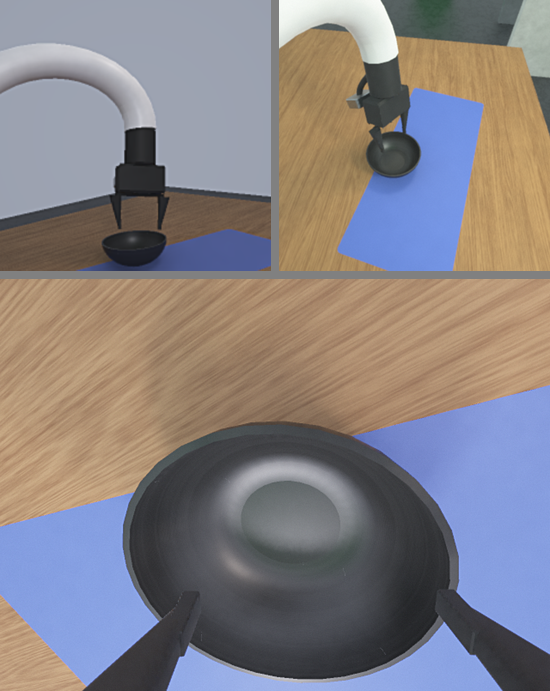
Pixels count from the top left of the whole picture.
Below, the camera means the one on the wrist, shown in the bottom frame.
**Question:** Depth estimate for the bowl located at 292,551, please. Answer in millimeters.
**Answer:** Approx. 172mm

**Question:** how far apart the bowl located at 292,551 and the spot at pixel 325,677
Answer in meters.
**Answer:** Approx. 0.063m

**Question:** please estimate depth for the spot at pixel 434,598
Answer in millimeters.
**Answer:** Approx. 126mm

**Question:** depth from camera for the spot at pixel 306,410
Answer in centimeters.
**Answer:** Approx. 13.9cm

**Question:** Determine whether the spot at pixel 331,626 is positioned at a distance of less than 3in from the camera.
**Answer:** No

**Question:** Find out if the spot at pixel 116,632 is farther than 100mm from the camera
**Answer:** Yes

